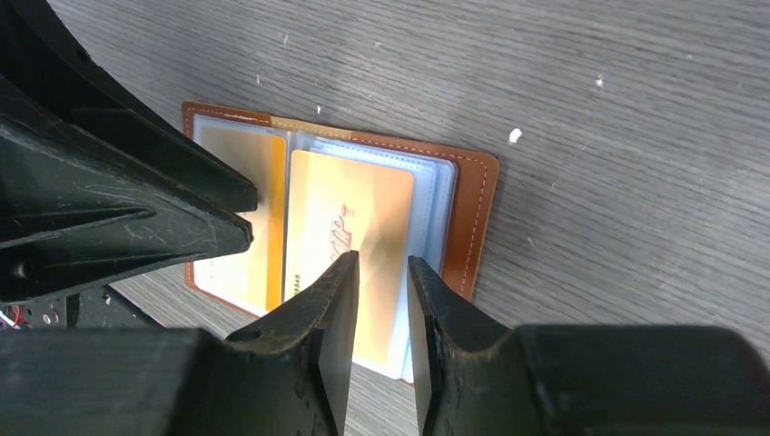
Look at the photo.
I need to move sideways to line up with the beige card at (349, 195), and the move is 12 mm to the left.
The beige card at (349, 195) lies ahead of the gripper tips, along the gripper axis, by 25 mm.
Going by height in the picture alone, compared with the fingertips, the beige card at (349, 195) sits higher.
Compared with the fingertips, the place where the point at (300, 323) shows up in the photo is lower.
